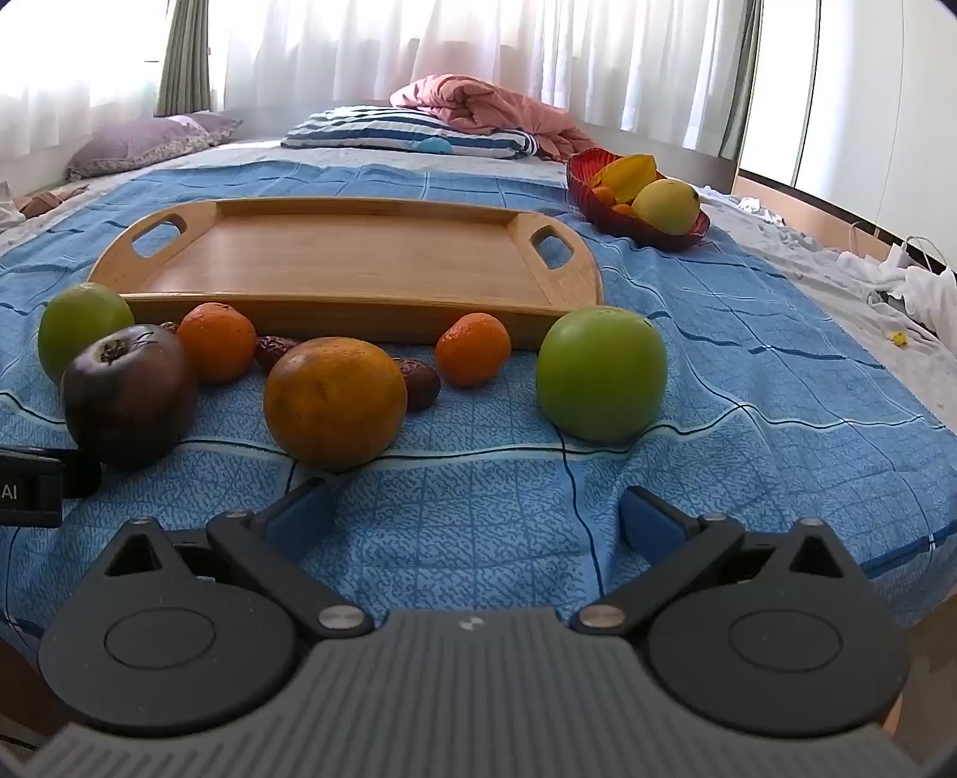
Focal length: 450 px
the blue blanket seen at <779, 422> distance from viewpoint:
20.6 centimeters
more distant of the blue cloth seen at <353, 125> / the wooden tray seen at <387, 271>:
The blue cloth
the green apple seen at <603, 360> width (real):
5.5 centimeters
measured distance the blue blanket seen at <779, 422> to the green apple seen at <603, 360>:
12.9 centimeters
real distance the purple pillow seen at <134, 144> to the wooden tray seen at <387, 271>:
129.9 centimeters
